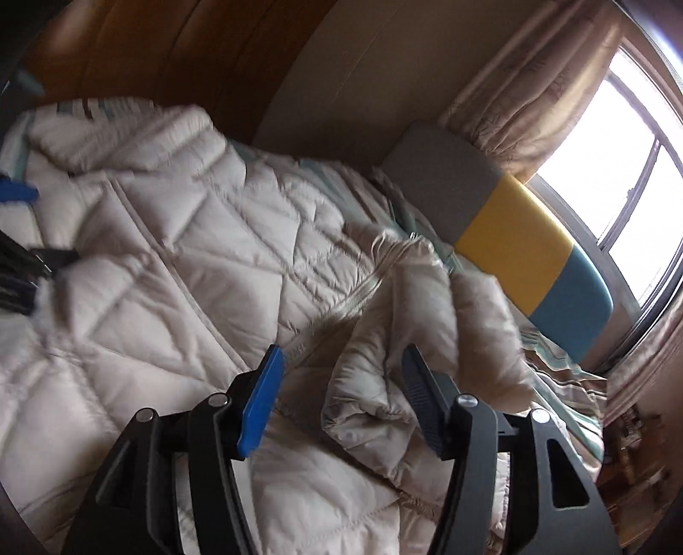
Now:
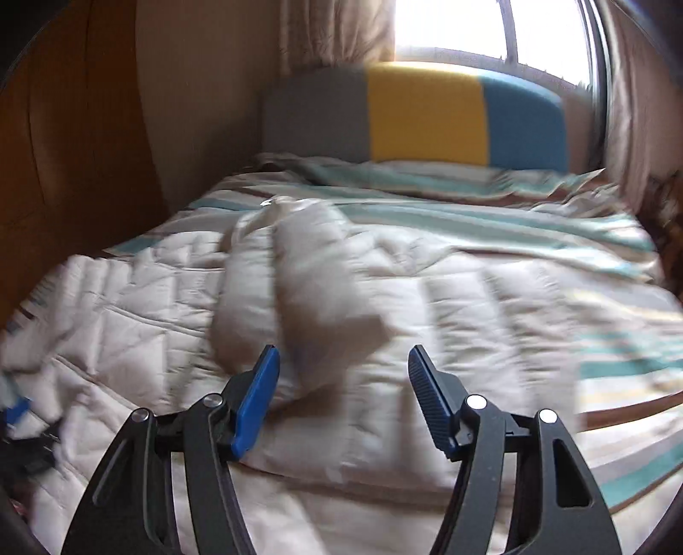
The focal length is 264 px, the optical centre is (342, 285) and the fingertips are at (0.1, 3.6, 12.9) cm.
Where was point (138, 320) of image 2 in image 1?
[253, 237]
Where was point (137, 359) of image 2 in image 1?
[246, 282]
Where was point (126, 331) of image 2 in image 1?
[235, 236]
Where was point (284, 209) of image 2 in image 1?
[430, 255]
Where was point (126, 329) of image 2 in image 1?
[235, 234]
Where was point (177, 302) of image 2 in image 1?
[298, 252]
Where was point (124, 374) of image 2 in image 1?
[224, 289]
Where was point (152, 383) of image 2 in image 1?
[255, 322]
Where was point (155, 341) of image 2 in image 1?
[273, 278]
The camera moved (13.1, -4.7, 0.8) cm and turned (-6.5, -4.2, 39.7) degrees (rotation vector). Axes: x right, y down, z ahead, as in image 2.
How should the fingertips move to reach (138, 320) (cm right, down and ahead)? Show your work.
Match in image 1: (253, 237)
Lens distortion: too large to triangulate
Estimated depth ≈ 21.1 cm
Right of the camera ≈ -21.0 cm
Down from the camera ≈ 3.6 cm
From the fingertips = (right, down, depth) - fingertips = (-21.0, 3.6, 21.1) - (0.1, 3.6, 12.9) = (-21.1, 0.0, 8.2) cm
Between the fingers? no
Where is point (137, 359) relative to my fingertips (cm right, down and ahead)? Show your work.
Match in image 1: (246, 282)
Lens distortion: too large to triangulate
Estimated depth ≈ 17.1 cm
Right of the camera ≈ -17.9 cm
Down from the camera ≈ 6.4 cm
From the fingertips = (right, down, depth) - fingertips = (-17.9, 6.4, 17.1) - (0.1, 3.6, 12.9) = (-18.0, 2.8, 4.2) cm
Between the fingers? no
